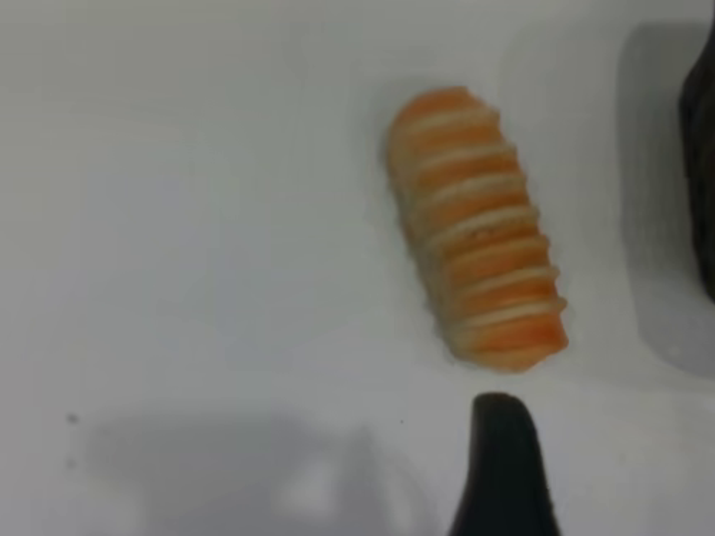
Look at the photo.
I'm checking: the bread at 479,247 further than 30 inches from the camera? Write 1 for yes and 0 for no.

0

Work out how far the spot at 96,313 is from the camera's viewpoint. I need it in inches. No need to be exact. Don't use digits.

seventeen inches

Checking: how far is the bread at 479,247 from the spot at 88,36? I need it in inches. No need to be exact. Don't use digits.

nine inches

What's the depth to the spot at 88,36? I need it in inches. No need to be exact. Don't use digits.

eighteen inches

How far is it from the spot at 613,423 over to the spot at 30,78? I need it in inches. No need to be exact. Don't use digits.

thirteen inches

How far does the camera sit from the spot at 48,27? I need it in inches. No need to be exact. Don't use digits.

eighteen inches

